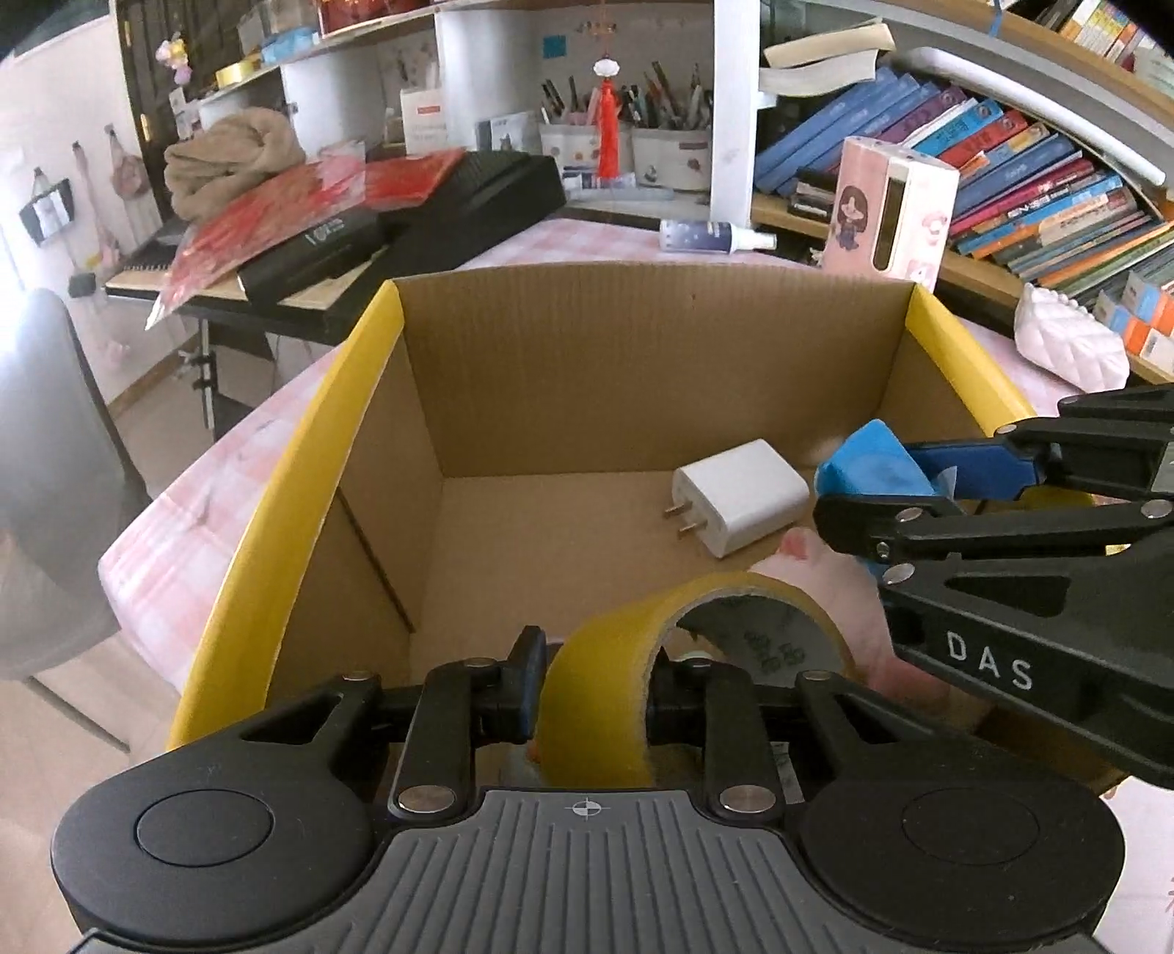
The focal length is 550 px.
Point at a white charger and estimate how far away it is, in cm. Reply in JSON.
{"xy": [742, 492], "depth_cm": 23.5}
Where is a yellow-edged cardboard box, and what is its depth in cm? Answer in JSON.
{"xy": [293, 500], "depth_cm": 12.7}
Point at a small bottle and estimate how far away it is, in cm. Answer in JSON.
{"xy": [704, 235], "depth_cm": 47.2}
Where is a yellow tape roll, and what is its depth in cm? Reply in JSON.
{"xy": [630, 646], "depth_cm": 10.4}
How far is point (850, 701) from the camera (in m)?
0.082
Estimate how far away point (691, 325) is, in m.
0.220
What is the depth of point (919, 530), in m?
0.102
